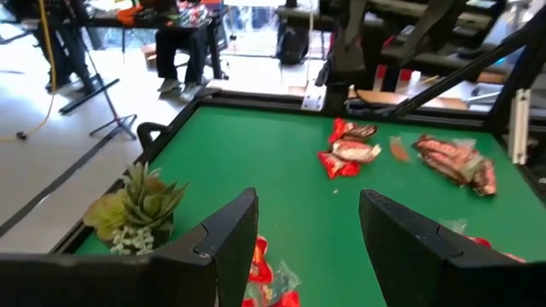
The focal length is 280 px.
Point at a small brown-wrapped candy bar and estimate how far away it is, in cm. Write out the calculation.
Position in the image: (484, 180)
Opposite edges: (473, 178), (495, 176)
Apparent size = sqrt((495 - 473)**2 + (178 - 176)**2) = 22 px
True size ~ 4.0 cm
Depth = focal length * true size / apparent size = 280 * 4.0 / 22 = 50.9 cm
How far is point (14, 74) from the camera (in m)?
3.112
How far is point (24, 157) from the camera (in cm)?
196.8
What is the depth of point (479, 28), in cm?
27.1
